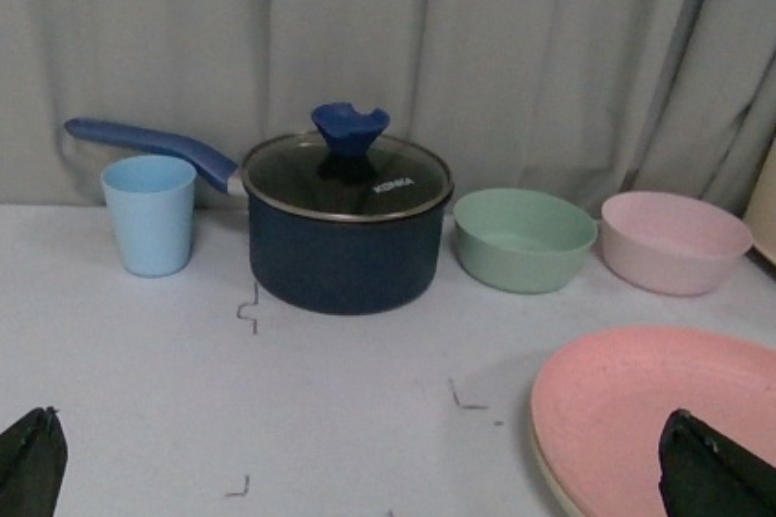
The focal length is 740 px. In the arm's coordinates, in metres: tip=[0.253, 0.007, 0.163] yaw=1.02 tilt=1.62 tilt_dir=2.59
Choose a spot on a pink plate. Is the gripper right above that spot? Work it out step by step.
Pink plate: at (608, 389)
Spot straight below the gripper: below the picture
Error right in the picture ≈ 0.216 m
Error up in the picture ≈ 0.303 m
Picture right, in the arm's axes = (cos(yaw), sin(yaw)) = (cos(1.02), sin(1.02)) = (0.523, 0.852)
Picture up, in the arm's axes = (-sin(yaw), cos(yaw)) = (-0.852, 0.523)
Move = error right · picture right + error up · picture up = 0.216 · (0.523, 0.852) + 0.303 · (-0.852, 0.523) = (-0.145, 0.343) m
Target = tip + move = (0.253, 0.007) + (-0.145, 0.343) = (0.108, 0.350) m
Distance to move = √((-0.145)² + 0.343²) = 0.372 m
Lined up (within 0.02 m)? 0.372 ≥ 0.02, so no
